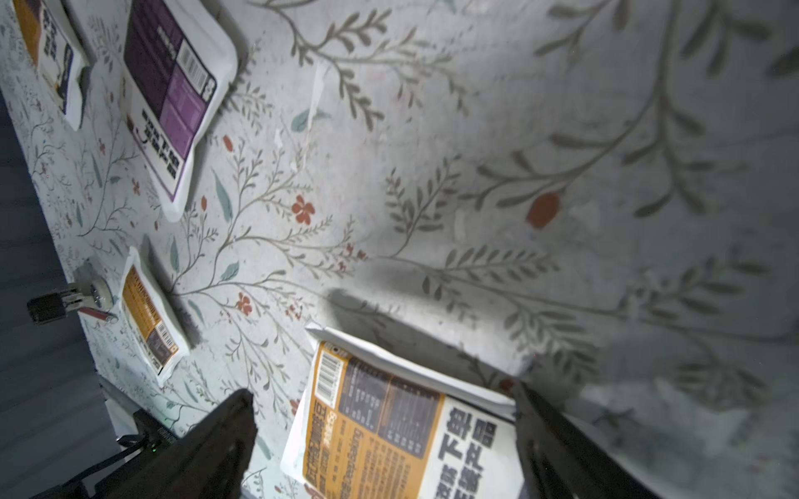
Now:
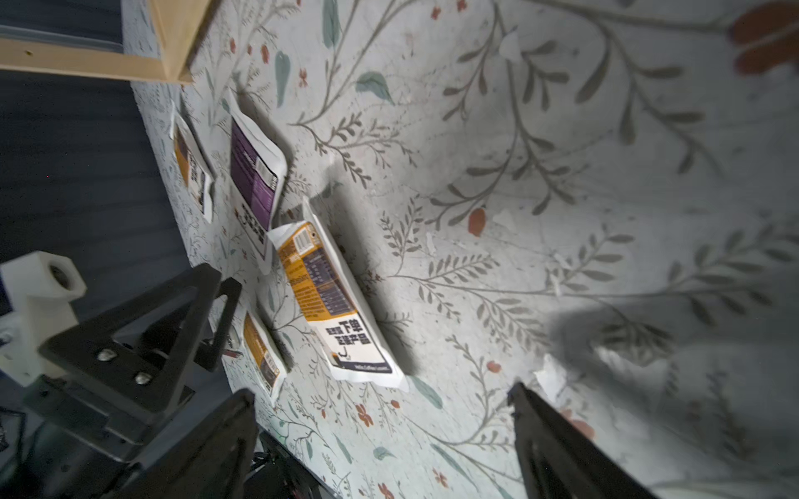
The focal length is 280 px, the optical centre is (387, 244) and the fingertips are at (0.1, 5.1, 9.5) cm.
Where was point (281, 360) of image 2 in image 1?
[182, 334]
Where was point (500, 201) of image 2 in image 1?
[590, 189]
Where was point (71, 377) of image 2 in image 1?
out of view
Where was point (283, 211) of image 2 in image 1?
[215, 136]
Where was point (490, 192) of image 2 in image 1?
[578, 174]
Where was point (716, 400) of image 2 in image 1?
[791, 458]
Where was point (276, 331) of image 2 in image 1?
[178, 297]
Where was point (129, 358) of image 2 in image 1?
out of view
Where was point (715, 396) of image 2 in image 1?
[792, 453]
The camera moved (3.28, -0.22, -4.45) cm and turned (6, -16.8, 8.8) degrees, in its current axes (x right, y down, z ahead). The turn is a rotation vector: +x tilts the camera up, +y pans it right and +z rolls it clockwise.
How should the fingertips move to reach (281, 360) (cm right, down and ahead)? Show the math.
Match in image 1: (182, 334)
Lens distortion: small
With the camera's turn undone = (182, 334) rotated by (-6, 16.8, -8.8) degrees = (298, 374)
Parallax in x = 298 - 281 = 17 px
Pixels from centre = 298 - 387 = -89 px
Depth = (focal length * move right - pixels from centre * move ahead) / parallax = (280 * 3.28 - (-89) * (-4.45)) / 17 = (918.4 - 396.05) / 17 = 522.35 / 17 = 30.7 cm
Right of the camera: about -11.5 cm
Down from the camera: about 11.9 cm
From the fingertips = (right, down, depth) - fingertips = (-11.5, 11.9, 30.7) - (0.1, 5.1, 9.5) = (-11.6, 6.8, 21.2) cm
Between the fingers? no
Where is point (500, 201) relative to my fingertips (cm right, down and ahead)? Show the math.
Match in image 1: (590, 189)
Lens distortion: small
With the camera's turn undone = (590, 189) rotated by (-6, 16.8, -8.8) degrees = (732, 160)
Parallax in x = 732 - 500 = 232 px
Pixels from centre = 732 - 387 = 345 px
Depth = (focal length * move right - pixels from centre * move ahead) / parallax = (280 * 3.28 - 345 * (-4.45)) / 232 = (918.4 - (-1535.25)) / 232 = 2453.65 / 232 = 10.6 cm
Right of the camera = (x - centre x) * depth / focal length = (500 - 387) * 10.6 / 280 = 4.3 cm
Down from the camera = (y - centre y) * depth / focal length = (201 - 244) * 10.6 / 280 = -1.6 cm
From the fingertips = (right, down, depth) - fingertips = (4.3, -1.6, 10.6) - (0.1, 5.1, 9.5) = (4.2, -6.7, 1.1) cm
Between the fingers? no
